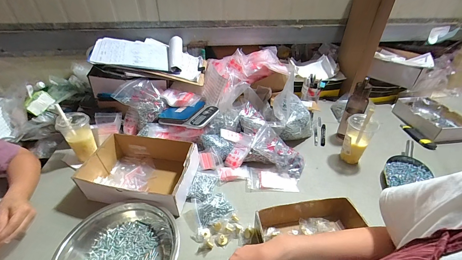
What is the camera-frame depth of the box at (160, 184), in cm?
67.9
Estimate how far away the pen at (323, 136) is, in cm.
93.1
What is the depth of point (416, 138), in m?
0.918
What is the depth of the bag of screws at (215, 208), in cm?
62.6
